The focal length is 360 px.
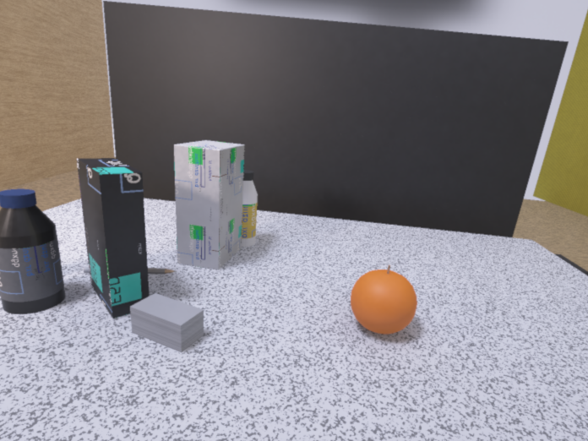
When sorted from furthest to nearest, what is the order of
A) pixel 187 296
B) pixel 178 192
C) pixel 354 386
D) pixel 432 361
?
pixel 178 192
pixel 187 296
pixel 432 361
pixel 354 386

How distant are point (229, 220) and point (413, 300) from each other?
292 mm

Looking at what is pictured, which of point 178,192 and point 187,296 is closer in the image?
point 187,296

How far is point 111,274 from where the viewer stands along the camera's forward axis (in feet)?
1.25

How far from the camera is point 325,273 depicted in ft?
1.79

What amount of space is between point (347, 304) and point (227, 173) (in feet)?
0.80

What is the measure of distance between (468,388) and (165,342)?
29.4cm

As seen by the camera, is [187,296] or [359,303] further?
[187,296]

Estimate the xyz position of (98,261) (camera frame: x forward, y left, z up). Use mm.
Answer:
(408, 216, -46)

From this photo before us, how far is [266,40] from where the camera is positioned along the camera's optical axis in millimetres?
843

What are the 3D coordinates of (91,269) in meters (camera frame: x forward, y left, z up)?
(0.443, 0.243, -0.060)

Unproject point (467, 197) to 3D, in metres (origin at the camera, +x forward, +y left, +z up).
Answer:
(0.889, -0.438, 0.058)

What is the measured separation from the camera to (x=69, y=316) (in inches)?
15.58

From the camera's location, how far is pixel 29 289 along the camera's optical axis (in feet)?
1.28

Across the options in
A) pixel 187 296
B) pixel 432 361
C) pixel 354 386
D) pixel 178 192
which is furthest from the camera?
pixel 178 192

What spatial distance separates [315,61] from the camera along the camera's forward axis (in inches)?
33.18

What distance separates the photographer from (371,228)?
0.78m

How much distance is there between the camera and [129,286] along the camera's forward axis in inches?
15.66

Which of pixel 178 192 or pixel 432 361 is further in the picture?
pixel 178 192

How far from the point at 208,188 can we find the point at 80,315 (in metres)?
0.21

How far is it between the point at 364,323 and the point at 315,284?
13.1 centimetres

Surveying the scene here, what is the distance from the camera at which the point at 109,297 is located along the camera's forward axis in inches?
15.47

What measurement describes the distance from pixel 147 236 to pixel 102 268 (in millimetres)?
249
